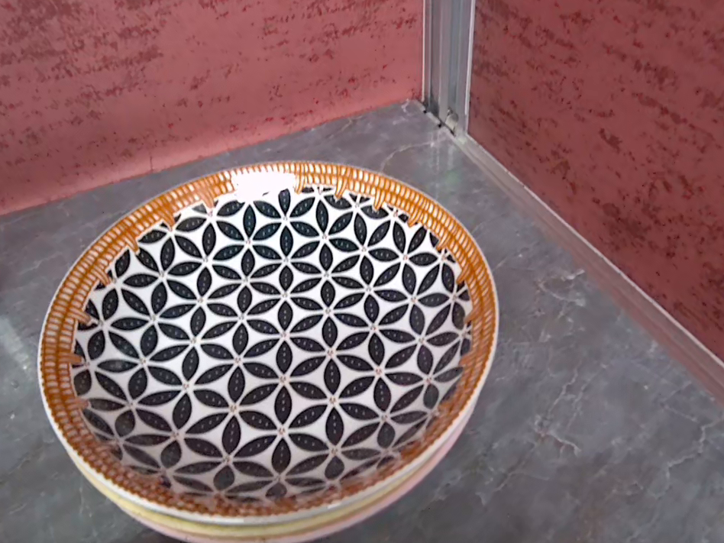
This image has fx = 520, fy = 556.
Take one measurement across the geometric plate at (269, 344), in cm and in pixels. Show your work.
True size ≈ 19.3 cm
Opposite edges: (47, 402), (492, 283)
Size in pixels = sqrt((492 - 47)^2 + (402 - 283)^2) = 461 px
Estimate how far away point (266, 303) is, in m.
0.277
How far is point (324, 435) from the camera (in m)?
0.224
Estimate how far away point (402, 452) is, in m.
0.194
